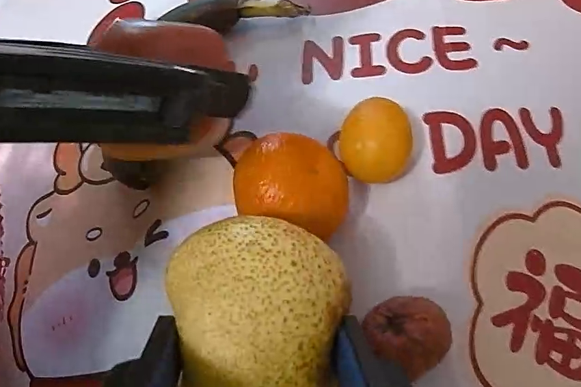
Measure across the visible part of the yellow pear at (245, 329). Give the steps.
True span ≈ 4.5 cm
Endpoints: (180, 338), (342, 316)
Apparent span = √((342 − 180)² + (338 − 316)²) = 163 px
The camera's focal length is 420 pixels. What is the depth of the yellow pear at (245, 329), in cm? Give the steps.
Depth = focal length × true span / apparent span = 420 × 4.5 / 163 = 11.6 cm
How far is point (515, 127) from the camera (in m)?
0.161
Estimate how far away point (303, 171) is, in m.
0.155
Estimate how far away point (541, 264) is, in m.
0.138
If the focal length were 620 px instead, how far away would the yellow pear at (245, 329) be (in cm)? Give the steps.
Depth = focal length × true span / apparent span = 620 × 4.5 / 163 = 17.1 cm
